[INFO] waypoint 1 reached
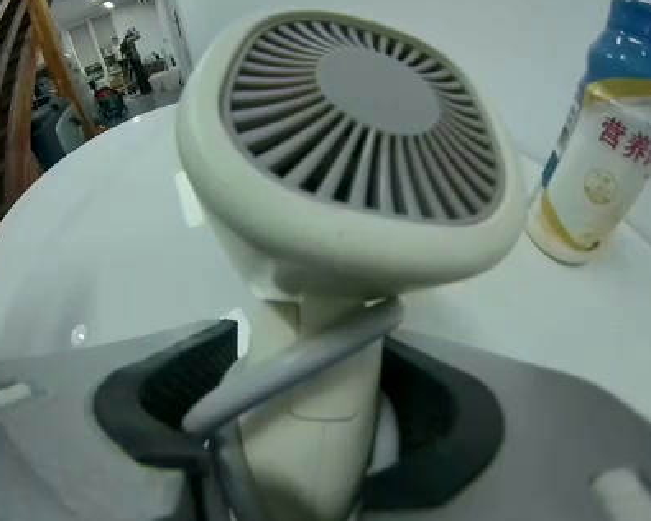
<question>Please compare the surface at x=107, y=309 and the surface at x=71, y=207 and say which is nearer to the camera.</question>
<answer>surface at x=107, y=309</answer>
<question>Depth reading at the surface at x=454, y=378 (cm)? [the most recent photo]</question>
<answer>6.9</answer>
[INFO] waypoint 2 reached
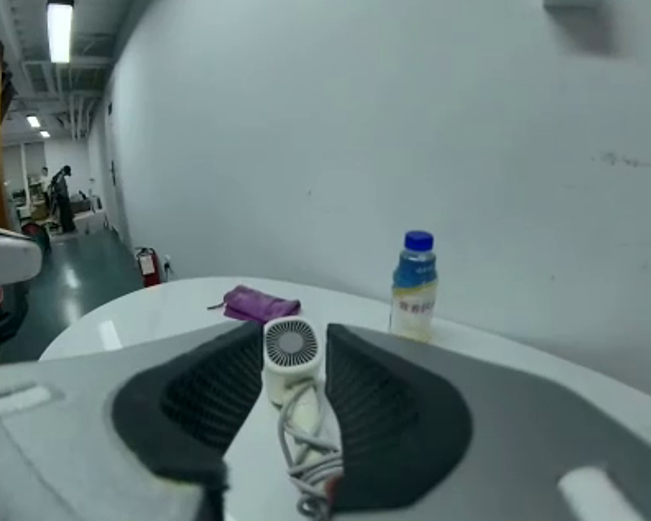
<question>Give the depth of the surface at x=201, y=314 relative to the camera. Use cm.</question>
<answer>50.7</answer>
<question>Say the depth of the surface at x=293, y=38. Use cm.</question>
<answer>46.3</answer>
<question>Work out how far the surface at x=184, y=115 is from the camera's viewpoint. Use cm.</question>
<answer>89.2</answer>
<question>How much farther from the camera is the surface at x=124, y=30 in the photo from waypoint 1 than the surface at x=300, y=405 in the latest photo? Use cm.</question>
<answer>204.1</answer>
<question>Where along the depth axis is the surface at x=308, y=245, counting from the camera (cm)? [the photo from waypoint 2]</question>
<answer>66.7</answer>
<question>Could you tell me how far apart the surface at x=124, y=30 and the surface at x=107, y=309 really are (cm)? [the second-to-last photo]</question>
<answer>577.9</answer>
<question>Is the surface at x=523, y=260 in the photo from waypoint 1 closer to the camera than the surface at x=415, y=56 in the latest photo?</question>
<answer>Yes</answer>
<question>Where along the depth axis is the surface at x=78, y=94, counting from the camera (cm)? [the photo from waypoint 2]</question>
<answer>219.5</answer>
